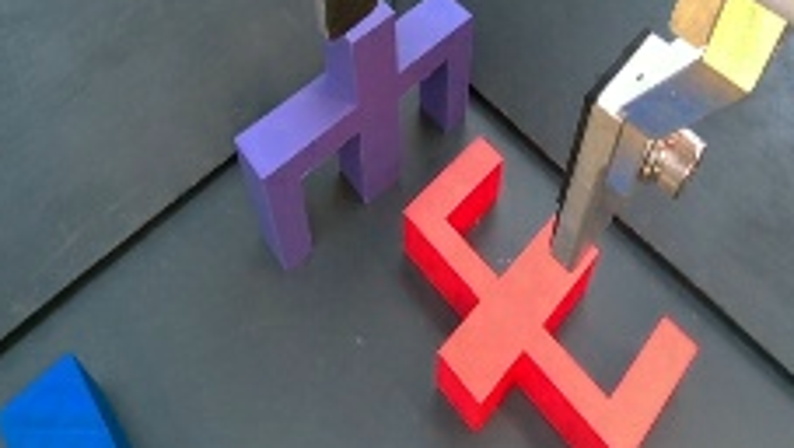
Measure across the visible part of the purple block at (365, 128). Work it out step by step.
Physical span ≈ 7.5 cm
Opposite edges: (316, 77), (401, 166)
Apparent span = √((401 − 316)² + (166 − 77)²) = 123 px
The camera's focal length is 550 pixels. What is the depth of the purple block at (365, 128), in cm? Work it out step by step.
Distance = focal length × physical span ÷ apparent span = 550 × 7.5 ÷ 123 = 33.5 cm
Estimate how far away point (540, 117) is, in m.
0.374
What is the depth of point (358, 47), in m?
0.289
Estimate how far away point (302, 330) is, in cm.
32.0
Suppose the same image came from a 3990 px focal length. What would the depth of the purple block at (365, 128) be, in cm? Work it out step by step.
Distance = focal length × physical span ÷ apparent span = 3990 × 7.5 ÷ 123 = 243.3 cm
